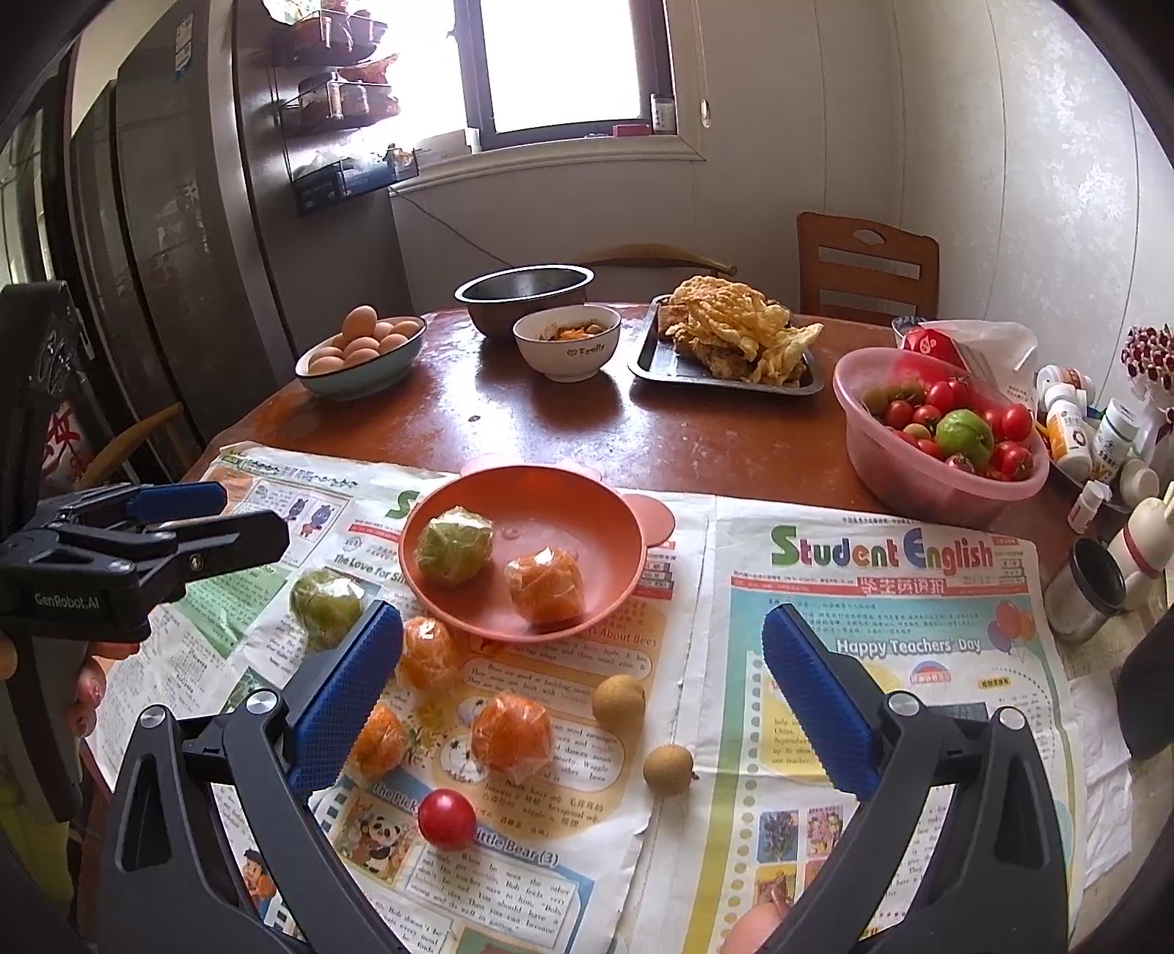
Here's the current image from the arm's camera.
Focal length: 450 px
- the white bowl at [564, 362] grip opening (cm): 10.1
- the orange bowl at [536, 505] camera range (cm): 31.7
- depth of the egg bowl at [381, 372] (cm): 48.2
